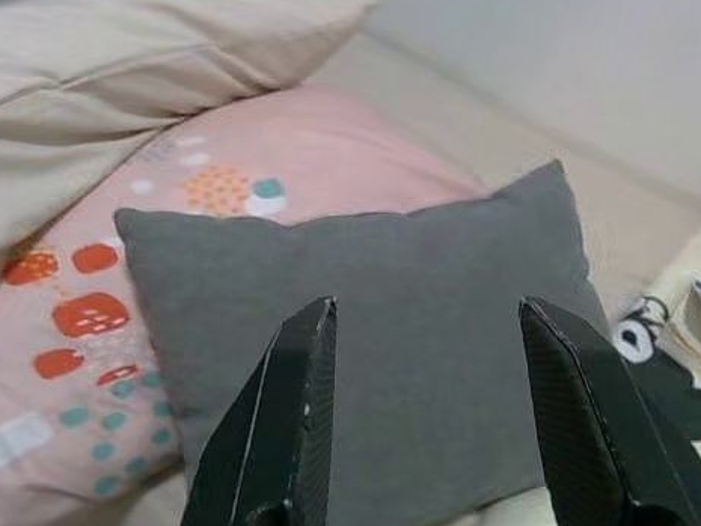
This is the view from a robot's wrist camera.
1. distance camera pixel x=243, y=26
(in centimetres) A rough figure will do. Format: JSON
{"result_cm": 66}
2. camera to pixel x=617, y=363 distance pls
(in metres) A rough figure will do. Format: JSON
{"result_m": 0.08}
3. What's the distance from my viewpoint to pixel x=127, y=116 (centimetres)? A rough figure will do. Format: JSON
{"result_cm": 58}
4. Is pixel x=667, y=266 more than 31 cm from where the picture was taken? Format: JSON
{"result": true}
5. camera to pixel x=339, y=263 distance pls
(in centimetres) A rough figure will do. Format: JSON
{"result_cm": 45}
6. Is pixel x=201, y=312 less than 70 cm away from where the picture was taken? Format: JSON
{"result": true}
